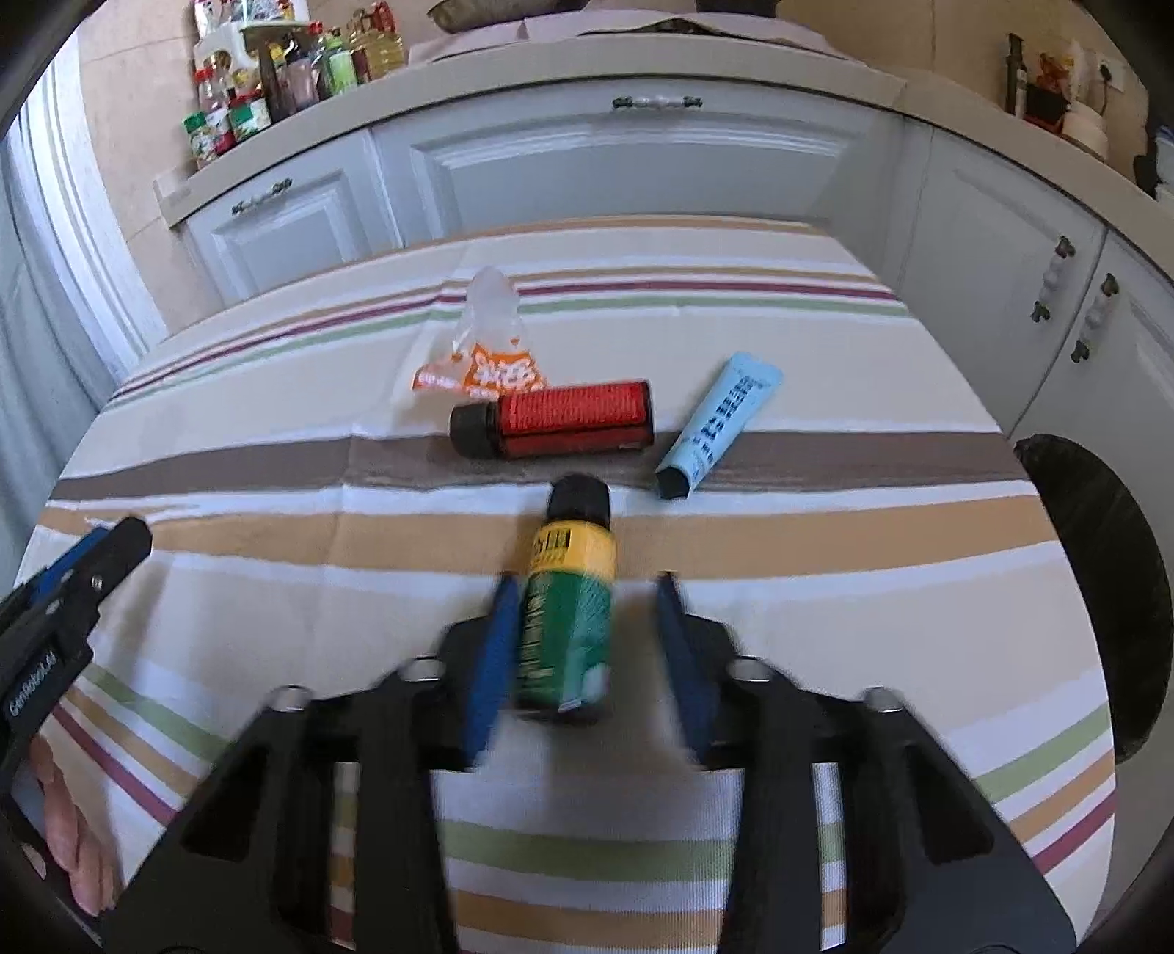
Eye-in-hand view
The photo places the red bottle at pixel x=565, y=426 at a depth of 15 cm.
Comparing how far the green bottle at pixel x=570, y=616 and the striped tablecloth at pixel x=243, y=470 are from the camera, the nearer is the green bottle.
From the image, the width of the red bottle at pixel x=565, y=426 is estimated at 2 cm.
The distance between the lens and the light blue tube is 15 cm.
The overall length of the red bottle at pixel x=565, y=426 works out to 7 cm.
